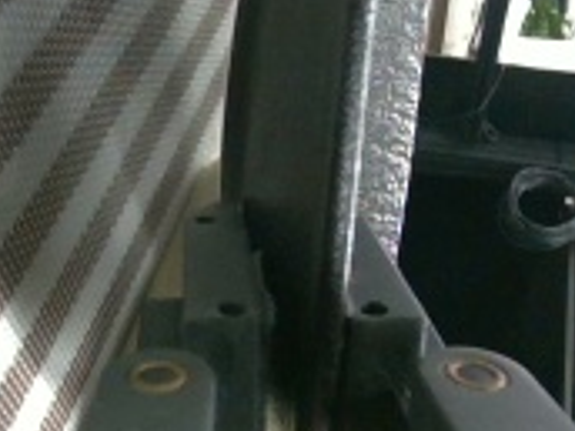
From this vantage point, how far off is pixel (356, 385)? Maybe 8.1 centimetres.
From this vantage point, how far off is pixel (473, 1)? Maybe 173.1 centimetres.
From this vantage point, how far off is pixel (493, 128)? Maybe 159.5 centimetres.
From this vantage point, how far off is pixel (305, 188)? Maybe 8.7 centimetres.
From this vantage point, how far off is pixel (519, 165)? Maybe 153.5 centimetres.
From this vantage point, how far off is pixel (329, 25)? Maybe 8.2 centimetres.
